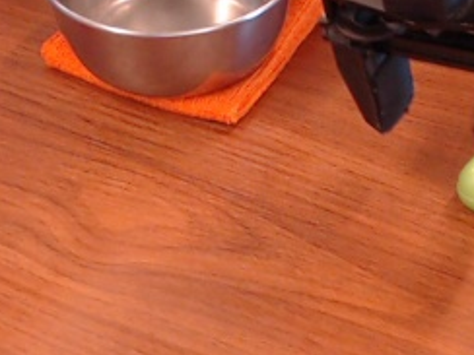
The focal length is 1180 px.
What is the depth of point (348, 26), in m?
0.44
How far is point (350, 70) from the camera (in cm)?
45.3
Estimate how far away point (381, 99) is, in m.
0.47
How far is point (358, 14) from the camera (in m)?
0.44
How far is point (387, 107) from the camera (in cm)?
47.1
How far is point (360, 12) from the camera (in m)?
0.44
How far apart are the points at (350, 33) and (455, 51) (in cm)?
4.1
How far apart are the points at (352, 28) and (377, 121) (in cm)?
4.4
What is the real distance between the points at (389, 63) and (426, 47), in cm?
3.1
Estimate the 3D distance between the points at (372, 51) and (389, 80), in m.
0.02
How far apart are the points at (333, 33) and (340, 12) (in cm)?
0.9
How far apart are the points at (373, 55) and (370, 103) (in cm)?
2.1
